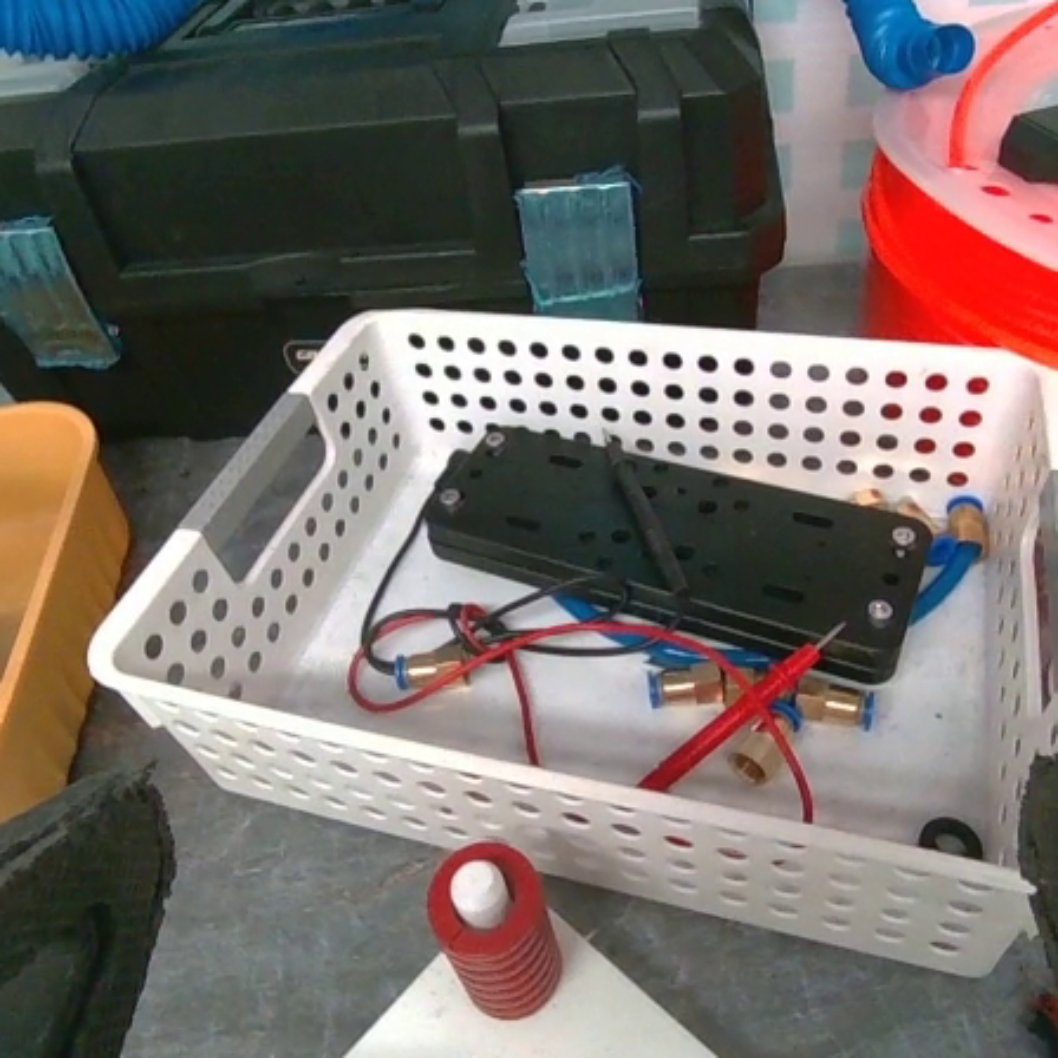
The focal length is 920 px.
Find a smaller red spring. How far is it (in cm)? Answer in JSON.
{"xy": [492, 931], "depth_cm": 22.9}
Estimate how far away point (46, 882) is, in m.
0.076
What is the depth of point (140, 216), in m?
0.375
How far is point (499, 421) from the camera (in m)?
0.430
